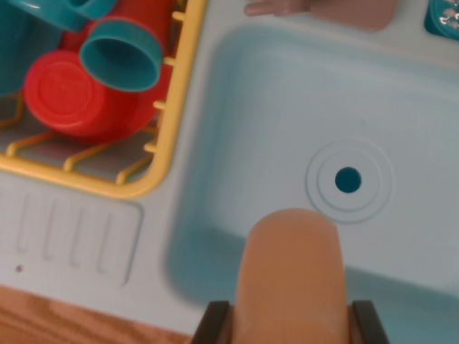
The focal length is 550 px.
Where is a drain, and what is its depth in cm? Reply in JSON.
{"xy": [349, 178], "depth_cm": 37.7}
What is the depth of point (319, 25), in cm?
30.2
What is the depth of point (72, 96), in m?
0.318
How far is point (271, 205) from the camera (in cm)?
37.9
